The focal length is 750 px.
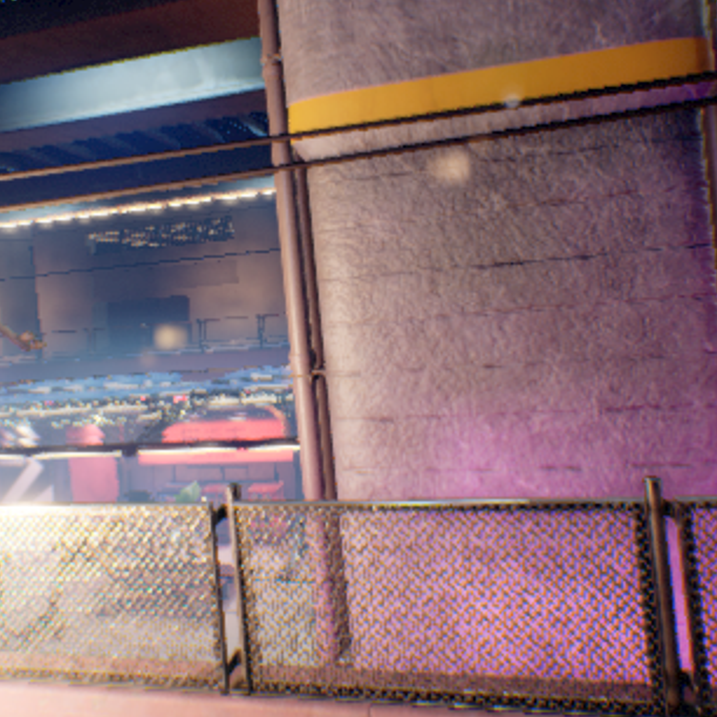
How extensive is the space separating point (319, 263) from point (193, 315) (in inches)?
1823

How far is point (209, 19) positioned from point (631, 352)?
864cm

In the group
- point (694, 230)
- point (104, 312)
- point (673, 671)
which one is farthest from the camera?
point (104, 312)

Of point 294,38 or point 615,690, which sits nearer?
point 615,690

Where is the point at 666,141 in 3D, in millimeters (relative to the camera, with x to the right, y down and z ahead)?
(2256, -1639, 5613)

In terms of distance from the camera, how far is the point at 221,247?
50.1 metres

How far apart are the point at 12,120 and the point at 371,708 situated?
16564 millimetres

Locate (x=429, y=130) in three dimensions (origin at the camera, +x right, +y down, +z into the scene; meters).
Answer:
(0.55, -1.84, 5.85)

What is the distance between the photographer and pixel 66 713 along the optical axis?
5.21 m

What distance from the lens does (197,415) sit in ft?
97.1

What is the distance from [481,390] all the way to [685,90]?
8.83 feet

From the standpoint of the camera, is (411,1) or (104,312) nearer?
(411,1)

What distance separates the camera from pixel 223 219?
167 ft

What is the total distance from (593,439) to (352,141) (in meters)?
2.97

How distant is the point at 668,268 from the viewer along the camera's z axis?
5.73 metres

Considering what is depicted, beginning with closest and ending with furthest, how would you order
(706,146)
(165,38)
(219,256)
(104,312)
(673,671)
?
(673,671) < (706,146) < (165,38) < (219,256) < (104,312)

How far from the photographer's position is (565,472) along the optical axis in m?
6.05

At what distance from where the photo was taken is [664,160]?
5.63 meters

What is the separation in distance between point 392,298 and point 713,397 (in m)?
2.45

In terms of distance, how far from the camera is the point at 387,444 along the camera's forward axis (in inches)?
247

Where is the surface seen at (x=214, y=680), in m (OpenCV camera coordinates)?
(-0.93, 1.99, 4.96)

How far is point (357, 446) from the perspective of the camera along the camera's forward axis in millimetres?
6354
